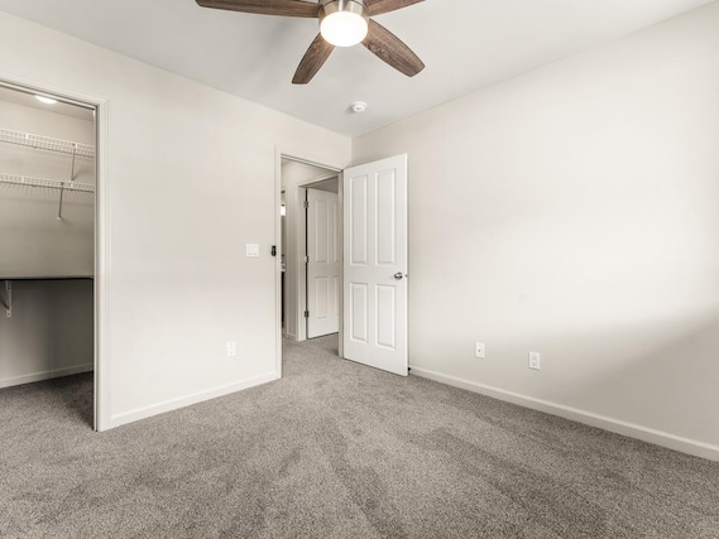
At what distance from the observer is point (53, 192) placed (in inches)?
122

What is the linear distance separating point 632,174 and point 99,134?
3267mm

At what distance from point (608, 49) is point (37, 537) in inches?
147

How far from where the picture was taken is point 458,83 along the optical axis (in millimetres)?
2602

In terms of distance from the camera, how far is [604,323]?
2140mm

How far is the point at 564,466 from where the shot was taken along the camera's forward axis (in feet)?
5.73

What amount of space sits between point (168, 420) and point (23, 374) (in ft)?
5.90

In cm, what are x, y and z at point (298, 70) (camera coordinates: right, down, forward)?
(-34, -111, 189)

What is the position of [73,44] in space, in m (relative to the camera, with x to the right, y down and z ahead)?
(-1.72, -1.35, 2.05)

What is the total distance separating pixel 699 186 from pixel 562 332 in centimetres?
109

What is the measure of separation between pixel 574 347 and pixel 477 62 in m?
2.02

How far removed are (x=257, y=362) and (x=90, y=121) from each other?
9.24 ft

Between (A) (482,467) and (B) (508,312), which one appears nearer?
(A) (482,467)

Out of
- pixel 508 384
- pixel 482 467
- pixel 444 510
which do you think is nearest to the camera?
pixel 444 510

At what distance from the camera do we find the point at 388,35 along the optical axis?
5.26 feet

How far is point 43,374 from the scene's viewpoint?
3.04m

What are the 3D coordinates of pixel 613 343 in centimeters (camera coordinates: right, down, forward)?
(157, 46, 211)

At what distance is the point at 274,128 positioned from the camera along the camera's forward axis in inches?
119

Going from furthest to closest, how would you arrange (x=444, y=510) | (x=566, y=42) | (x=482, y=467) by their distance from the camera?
(x=566, y=42)
(x=482, y=467)
(x=444, y=510)

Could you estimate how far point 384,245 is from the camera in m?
3.25

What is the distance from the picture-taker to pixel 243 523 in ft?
4.48

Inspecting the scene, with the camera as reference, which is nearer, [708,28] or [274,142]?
[708,28]

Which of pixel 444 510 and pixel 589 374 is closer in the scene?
pixel 444 510
